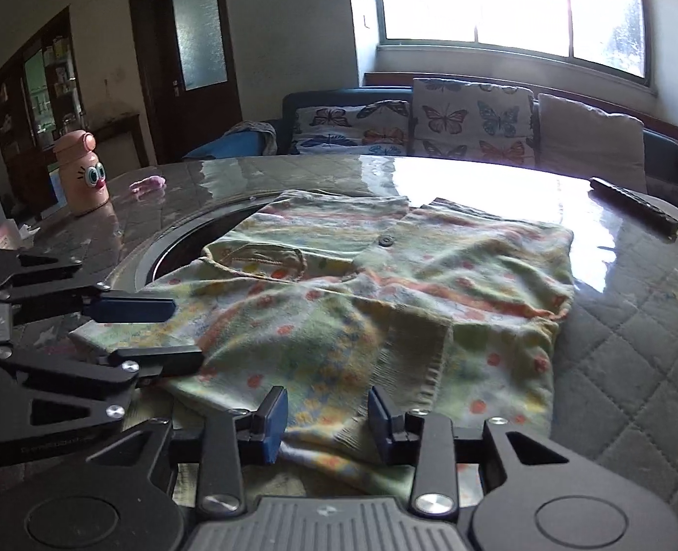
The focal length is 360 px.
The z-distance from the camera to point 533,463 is 68 millimetres.
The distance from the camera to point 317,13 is 1675 millimetres.
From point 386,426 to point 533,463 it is 44 millimetres.
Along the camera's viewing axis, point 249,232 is 373 millimetres out.
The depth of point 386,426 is 98 millimetres.
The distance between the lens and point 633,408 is 149 millimetres.
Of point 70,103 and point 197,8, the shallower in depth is point 197,8.
